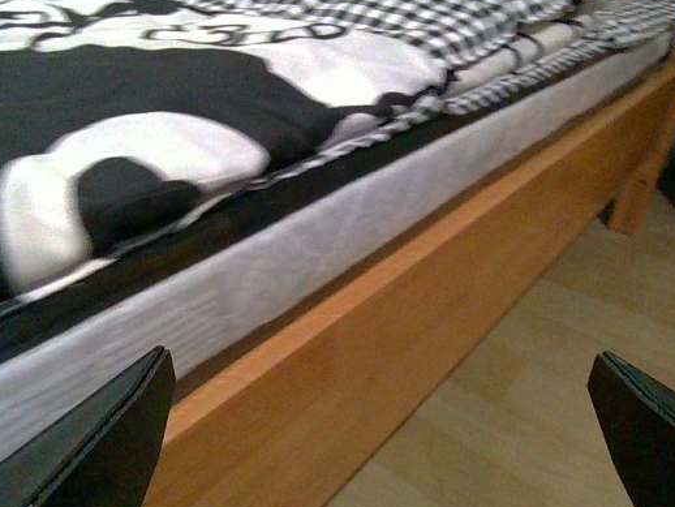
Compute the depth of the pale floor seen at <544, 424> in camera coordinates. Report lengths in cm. 72.2
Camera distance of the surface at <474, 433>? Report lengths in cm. 70.5
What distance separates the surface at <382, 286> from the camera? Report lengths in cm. 39.7
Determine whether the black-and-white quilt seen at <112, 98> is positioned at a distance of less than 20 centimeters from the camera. no
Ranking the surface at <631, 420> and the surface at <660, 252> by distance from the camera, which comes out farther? surface at <660, 252>
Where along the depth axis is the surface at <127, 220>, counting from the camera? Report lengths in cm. 22.3
